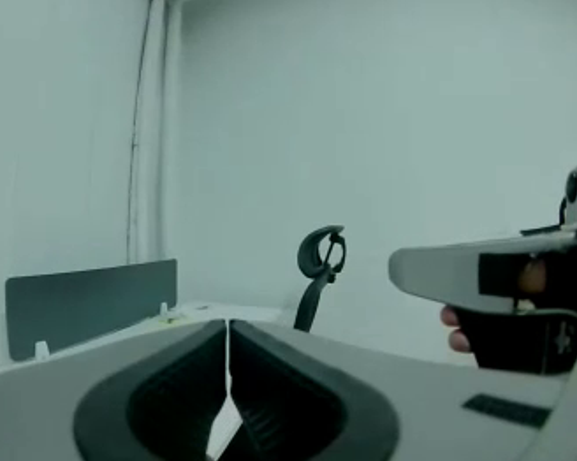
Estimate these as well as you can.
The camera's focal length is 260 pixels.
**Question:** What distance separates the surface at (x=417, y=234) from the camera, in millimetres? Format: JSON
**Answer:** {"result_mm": 1288}

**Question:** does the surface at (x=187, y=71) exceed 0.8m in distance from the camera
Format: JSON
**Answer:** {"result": true}

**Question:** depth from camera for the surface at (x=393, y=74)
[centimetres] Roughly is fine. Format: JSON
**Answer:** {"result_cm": 128}

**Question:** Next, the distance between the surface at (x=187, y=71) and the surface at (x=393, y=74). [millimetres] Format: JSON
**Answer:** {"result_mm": 1232}

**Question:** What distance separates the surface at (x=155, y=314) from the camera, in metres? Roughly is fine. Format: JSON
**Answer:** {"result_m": 1.05}

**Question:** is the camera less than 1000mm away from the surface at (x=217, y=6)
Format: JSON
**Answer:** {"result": false}

